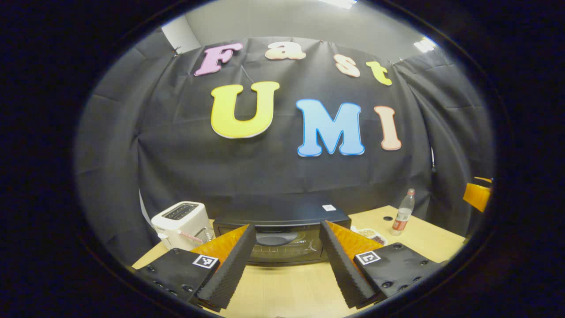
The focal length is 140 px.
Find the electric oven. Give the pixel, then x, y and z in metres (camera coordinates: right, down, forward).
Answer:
(282, 236), at (0.000, 0.192, 0.285)

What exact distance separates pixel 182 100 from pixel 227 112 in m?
0.35

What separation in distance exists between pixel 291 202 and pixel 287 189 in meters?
0.25

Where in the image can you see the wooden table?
[287,287]

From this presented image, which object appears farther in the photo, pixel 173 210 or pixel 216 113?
pixel 216 113

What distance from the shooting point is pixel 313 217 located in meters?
0.32

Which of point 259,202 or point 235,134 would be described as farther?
point 235,134

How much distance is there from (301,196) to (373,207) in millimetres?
606

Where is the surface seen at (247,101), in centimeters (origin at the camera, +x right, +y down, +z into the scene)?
(-18.1, -35.9, 65.2)

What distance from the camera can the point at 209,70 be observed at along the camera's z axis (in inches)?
24.77

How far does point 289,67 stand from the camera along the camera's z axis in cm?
67.3

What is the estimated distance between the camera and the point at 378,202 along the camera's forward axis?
2.435 feet

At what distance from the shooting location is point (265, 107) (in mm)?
647

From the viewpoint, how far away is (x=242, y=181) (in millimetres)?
660

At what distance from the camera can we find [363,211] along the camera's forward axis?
0.70m

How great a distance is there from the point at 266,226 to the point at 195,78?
3.231ft

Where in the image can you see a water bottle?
[401,217]

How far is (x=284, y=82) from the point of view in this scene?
670mm

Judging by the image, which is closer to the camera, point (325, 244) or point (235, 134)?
point (325, 244)

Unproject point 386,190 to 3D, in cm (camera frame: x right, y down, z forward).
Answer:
(69.6, 21.0, 74.7)

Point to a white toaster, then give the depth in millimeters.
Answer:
(180, 223), 298 millimeters
